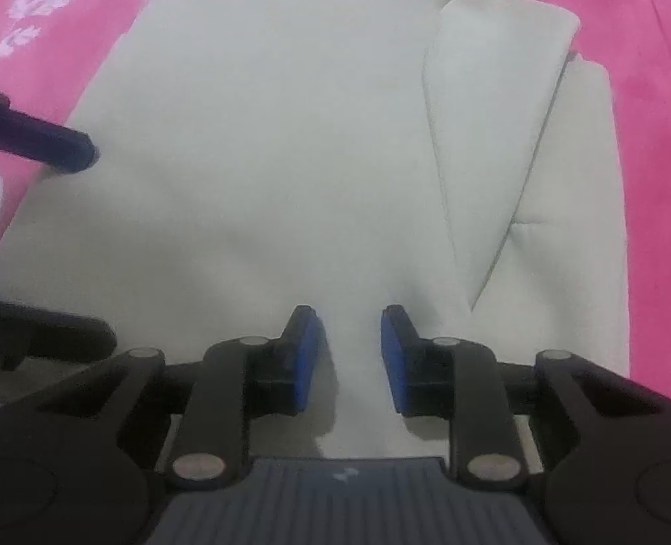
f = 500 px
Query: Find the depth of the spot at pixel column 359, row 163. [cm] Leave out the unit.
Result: 16.5
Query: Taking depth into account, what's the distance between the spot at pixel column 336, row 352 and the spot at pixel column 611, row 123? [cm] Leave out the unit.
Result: 14.4
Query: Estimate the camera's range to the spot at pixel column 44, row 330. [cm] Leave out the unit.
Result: 13.3
